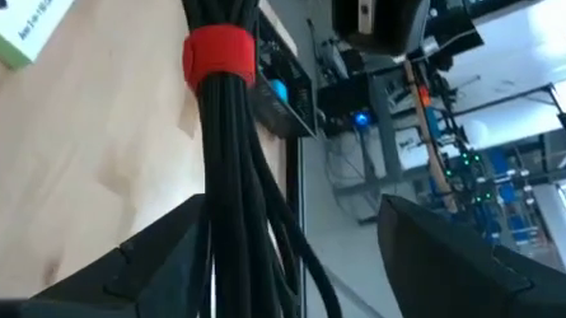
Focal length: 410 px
Between the spot at pixel (163, 54) and the spot at pixel (338, 188), the lens is nearest to the spot at pixel (163, 54).
The estimated depth of the spot at pixel (327, 90) from the camera is 3.73 m.
The spot at pixel (444, 34) lies at roughly 3.88 m from the camera.
The depth at the spot at pixel (127, 126) is 0.31 m.
The spot at pixel (340, 113) sits 3.55 m from the camera.
